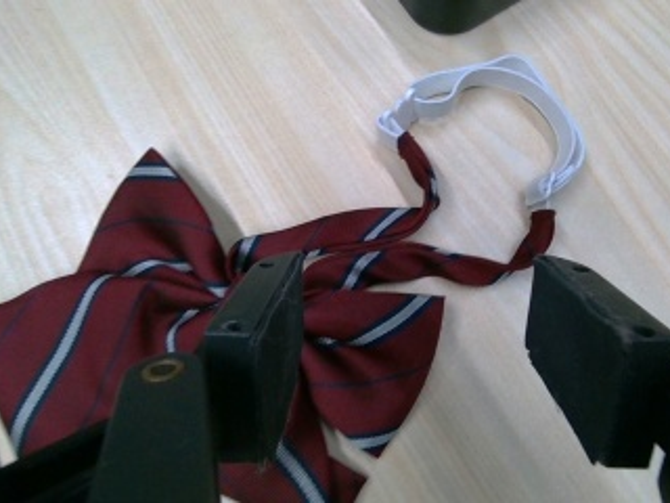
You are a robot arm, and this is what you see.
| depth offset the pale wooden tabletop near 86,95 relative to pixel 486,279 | 0.033 meters |
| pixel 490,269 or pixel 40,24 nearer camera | Pixel 490,269 |
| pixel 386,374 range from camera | 0.152 meters |
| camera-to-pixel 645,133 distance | 0.165 meters |
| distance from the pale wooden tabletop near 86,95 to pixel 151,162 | 0.052 meters |
